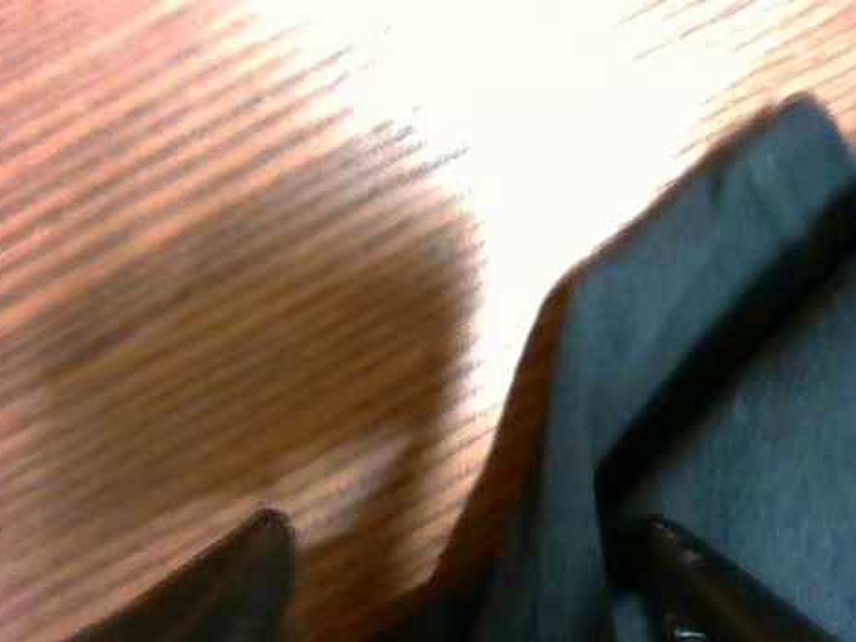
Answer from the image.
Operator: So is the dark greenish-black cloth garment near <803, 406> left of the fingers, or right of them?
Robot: Right
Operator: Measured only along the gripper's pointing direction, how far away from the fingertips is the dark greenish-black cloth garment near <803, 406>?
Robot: 0.6 in
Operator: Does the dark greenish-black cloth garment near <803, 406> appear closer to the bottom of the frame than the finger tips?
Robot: No
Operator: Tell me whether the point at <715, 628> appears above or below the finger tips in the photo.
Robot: Below
